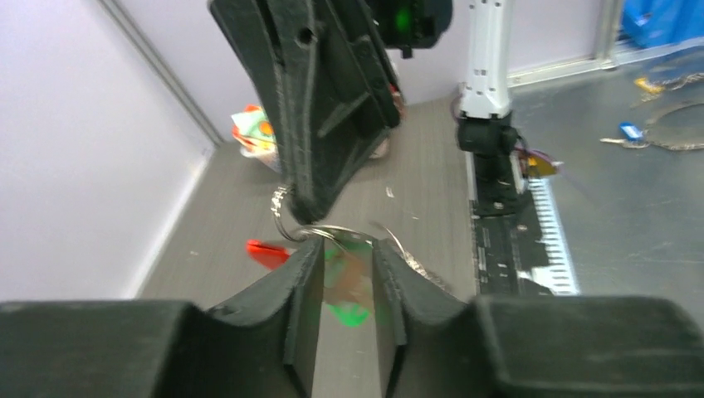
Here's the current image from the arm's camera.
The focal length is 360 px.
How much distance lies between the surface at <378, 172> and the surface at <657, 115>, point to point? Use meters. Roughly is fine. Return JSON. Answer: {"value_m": 0.50}
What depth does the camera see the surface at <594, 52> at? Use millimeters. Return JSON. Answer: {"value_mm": 758}
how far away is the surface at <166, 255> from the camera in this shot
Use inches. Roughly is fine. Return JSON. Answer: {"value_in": 32}
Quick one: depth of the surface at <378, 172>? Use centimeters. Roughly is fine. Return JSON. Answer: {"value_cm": 76}
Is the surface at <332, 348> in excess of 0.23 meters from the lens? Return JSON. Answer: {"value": true}
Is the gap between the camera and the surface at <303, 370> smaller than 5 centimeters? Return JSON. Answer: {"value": false}
